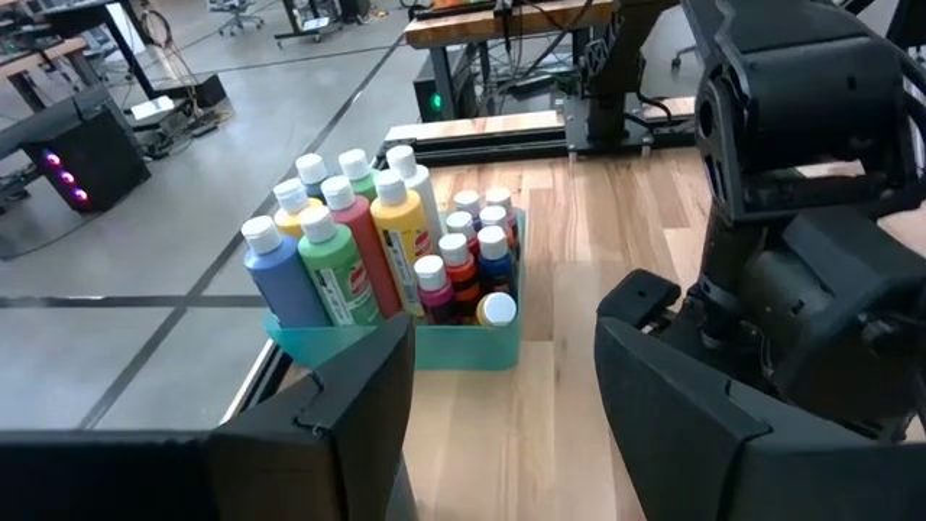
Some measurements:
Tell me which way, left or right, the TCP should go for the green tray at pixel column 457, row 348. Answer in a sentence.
In the photo, the green tray at pixel column 457, row 348 is found to the left of the gripper.
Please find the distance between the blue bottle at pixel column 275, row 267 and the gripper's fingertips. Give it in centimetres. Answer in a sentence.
From the end effector fingertips to the blue bottle at pixel column 275, row 267 it is 34.5 centimetres.
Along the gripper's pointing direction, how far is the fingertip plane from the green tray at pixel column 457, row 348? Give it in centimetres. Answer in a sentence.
Along the gripper's pointing direction, the green tray at pixel column 457, row 348 lies ahead of the fingertips by 28.1 centimetres.
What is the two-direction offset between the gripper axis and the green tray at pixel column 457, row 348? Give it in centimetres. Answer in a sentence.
The sideways and vertical offset from the gripper's axis to the green tray at pixel column 457, row 348 is 1.9 centimetres left and 16.3 centimetres down.
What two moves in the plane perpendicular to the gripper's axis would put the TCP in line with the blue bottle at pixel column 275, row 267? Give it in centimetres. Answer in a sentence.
The sideways and vertical offset from the gripper's axis to the blue bottle at pixel column 275, row 267 is 17.6 centimetres left and 8.5 centimetres down.
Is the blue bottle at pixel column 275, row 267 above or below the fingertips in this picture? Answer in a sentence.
In the picture, the blue bottle at pixel column 275, row 267 is above the fingertips.
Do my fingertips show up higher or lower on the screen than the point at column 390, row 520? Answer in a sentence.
The fingertips are higher in the frame.
